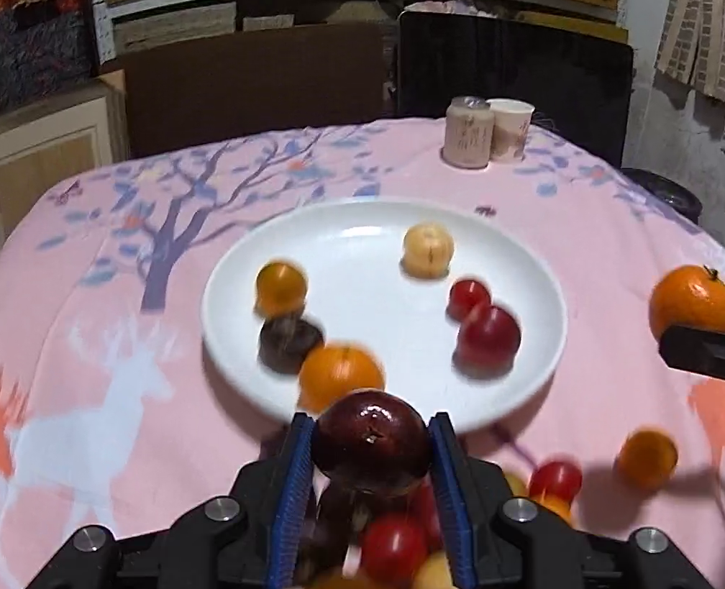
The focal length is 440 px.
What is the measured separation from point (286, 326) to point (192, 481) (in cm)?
11.3

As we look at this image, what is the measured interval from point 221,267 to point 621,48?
69.69 inches

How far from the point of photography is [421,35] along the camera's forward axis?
1.189 meters

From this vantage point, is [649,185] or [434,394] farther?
[649,185]

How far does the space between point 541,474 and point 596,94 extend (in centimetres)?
170.3

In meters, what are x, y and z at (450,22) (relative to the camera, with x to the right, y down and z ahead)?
(0.270, -0.854, 1.178)

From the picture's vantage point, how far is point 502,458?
0.235 m

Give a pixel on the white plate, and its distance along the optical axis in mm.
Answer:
(533, 290), 324 mm

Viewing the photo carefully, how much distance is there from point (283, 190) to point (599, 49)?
150.0 cm

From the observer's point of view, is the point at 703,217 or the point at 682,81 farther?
the point at 703,217

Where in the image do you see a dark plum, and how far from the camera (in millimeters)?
[372, 445], 102 millimeters

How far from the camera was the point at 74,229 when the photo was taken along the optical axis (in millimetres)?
453

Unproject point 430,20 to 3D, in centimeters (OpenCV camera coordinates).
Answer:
(20.4, -84.6, 116.5)

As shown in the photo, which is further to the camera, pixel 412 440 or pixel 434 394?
pixel 434 394

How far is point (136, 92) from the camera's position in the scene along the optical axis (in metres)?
1.133

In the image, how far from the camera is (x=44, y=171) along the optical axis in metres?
1.091

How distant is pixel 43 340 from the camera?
0.293 metres

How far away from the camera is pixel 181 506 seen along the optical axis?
0.206 metres

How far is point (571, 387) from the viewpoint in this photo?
27.2 centimetres
